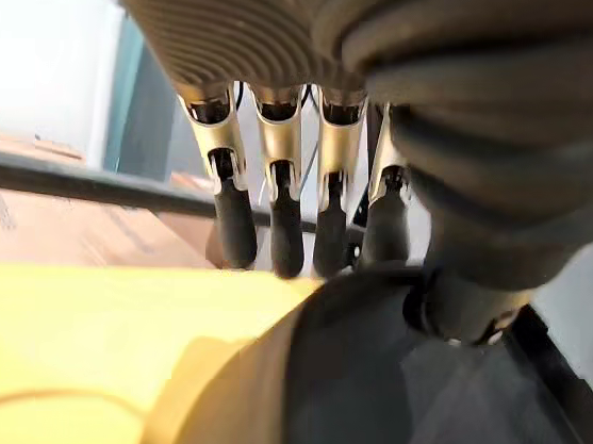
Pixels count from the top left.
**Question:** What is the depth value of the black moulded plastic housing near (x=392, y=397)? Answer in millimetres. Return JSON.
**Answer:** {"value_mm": 98}

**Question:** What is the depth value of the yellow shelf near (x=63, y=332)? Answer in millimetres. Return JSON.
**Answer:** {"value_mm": 161}

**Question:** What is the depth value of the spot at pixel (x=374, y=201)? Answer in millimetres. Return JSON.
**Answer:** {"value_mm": 133}

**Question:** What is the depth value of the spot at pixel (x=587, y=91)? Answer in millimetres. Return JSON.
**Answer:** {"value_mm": 43}

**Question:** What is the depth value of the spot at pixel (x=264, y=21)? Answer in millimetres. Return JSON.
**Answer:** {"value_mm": 65}

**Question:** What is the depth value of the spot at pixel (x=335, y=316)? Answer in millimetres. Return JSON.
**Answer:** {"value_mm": 111}

